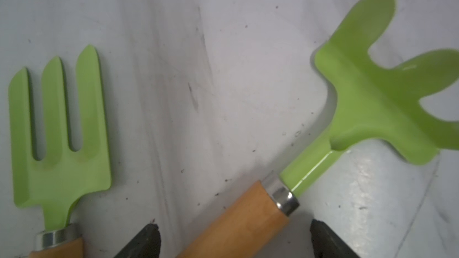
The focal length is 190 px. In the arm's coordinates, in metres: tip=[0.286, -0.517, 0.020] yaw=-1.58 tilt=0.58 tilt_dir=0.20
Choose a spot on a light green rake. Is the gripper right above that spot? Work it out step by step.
Light green rake: pixel (380, 96)
Spot straight below the gripper: (229, 229)
Error right in the picture ≈ 0.072 m
Error up in the picture ≈ 0.062 m
Picture right, in the arm's axes = (cos(yaw), sin(yaw)) = (cos(-1.58), sin(-1.58)) = (-0.009, -1.000)
Picture up, in the arm's axes = (-sin(yaw), cos(yaw)) = (1.000, -0.009)
Move = error right · picture right + error up · picture up = 0.072 · (-0.009, -1.000) + 0.062 · (1.000, -0.009) = (0.061, -0.073) m
Goal = tip + move = (0.286, -0.517) + (0.061, -0.073) = (0.347, -0.590) m
Length of the move = √(0.061² + (-0.073)²) = 0.095 m
Lined up (within 0.02 m)? 0.095 ≥ 0.02, so no
